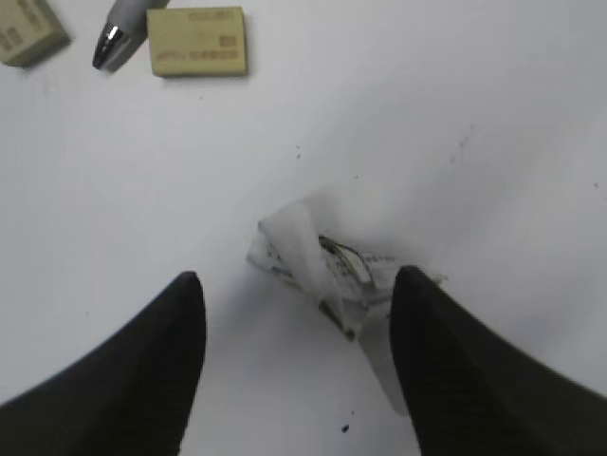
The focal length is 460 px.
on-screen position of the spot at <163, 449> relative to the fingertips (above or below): below
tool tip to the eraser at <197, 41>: 0.093m
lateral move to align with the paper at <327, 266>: 0.009m right
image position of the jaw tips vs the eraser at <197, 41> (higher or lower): lower
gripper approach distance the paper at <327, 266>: 0.030m
